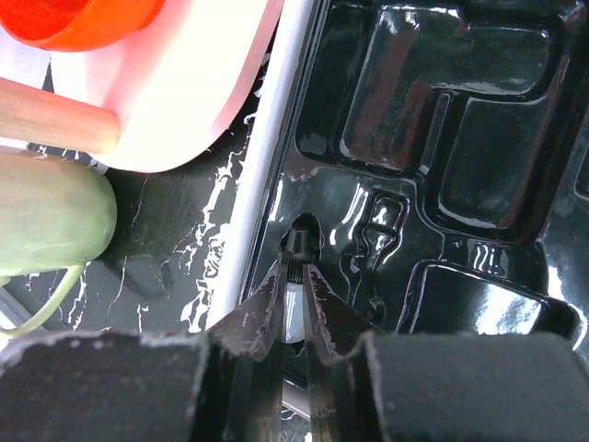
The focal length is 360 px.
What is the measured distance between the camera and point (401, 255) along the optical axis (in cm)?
14.6

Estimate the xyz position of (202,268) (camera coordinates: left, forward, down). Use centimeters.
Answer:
(6.5, 24.6, 3.0)

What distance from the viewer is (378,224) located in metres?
0.15

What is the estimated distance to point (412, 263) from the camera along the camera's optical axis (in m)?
0.15

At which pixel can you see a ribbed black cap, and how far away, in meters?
[299, 250], 0.152 meters

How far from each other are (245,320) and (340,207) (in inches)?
3.01

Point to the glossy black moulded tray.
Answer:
[479,138]

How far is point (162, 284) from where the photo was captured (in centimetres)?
26.2

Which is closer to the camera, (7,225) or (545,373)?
(545,373)

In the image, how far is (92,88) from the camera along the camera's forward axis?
0.25 meters

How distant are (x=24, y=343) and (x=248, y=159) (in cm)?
13.2

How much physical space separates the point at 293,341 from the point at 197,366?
0.12 m

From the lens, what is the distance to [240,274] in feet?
0.55

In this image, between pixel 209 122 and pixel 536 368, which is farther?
pixel 209 122

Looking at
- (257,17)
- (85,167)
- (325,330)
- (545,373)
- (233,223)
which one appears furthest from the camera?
(85,167)

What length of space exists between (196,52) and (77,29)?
0.06m

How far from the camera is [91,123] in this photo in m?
0.22

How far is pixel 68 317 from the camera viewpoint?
0.31 m

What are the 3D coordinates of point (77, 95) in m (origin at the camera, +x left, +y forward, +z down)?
(0.157, 0.254, -0.092)
